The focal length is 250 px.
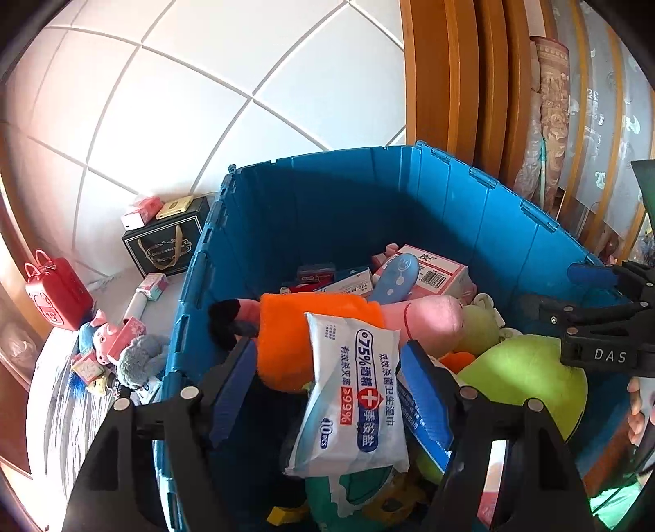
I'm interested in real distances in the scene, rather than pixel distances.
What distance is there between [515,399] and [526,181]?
3.221ft

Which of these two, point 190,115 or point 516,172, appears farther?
point 516,172

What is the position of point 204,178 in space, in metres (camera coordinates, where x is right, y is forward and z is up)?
(-0.361, 0.640, 0.292)

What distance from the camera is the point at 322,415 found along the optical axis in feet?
0.38

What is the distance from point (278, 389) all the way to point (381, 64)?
80.1cm

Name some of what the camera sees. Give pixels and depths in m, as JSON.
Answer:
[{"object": "orange-shirted pig plush", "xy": [286, 341], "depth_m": 0.175}, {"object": "wipes pack", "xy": [352, 393], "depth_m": 0.127}, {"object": "blue bin", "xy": [328, 213], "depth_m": 0.520}]

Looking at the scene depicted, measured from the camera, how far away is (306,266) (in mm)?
560

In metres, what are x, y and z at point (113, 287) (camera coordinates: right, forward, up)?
(-0.770, 0.664, -0.037)

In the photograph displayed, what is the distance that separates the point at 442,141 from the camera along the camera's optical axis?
0.61 meters

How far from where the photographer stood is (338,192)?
49.7cm

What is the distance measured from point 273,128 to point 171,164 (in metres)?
0.32

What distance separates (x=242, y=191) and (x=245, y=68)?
411 mm

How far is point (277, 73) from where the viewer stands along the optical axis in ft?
1.63

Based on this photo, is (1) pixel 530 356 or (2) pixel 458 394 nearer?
(2) pixel 458 394

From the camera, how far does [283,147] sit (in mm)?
644

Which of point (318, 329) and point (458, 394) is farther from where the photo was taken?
point (318, 329)

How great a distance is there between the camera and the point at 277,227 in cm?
51.6

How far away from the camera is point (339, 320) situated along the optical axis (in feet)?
0.54
